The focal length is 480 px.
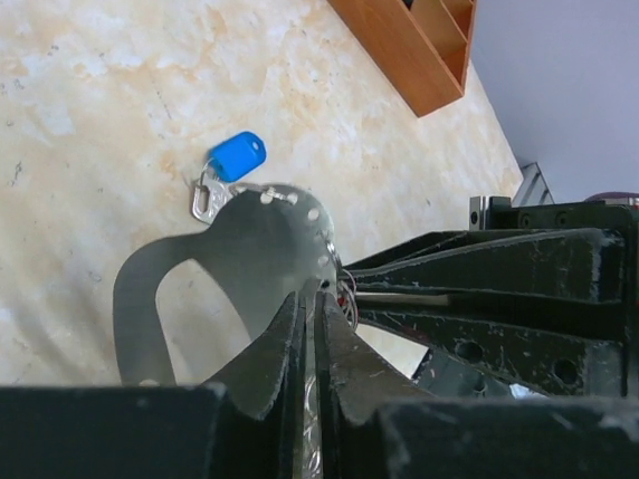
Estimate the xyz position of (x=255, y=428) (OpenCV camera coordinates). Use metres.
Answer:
(-0.006, 0.016, 0.041)

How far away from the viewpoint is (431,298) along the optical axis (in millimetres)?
180

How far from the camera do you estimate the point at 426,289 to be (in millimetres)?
178

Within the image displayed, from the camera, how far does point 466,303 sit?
175 millimetres

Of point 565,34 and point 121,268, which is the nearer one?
point 121,268

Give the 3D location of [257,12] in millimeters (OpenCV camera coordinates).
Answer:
(-43, -157, 334)

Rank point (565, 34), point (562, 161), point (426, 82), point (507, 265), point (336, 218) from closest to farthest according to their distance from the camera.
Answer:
point (507, 265)
point (336, 218)
point (426, 82)
point (565, 34)
point (562, 161)

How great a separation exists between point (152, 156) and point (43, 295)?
3.42 inches

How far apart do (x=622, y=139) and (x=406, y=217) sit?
0.43m

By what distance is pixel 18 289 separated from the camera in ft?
0.59

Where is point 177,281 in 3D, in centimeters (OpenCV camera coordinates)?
(-6.9, 2.1, 23.2)

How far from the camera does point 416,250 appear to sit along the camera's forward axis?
225 millimetres

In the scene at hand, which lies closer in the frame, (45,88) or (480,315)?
(480,315)

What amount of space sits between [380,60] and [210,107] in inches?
8.50

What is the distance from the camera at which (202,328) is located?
23.5 centimetres

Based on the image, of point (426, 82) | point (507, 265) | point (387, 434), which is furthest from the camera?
point (426, 82)

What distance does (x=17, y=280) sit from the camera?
181 mm

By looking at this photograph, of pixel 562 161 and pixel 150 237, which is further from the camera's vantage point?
pixel 562 161

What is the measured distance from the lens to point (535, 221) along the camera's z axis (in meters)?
0.18

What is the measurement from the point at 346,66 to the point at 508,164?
32.7 centimetres

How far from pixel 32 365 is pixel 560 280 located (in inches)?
7.34

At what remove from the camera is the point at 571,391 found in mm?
142
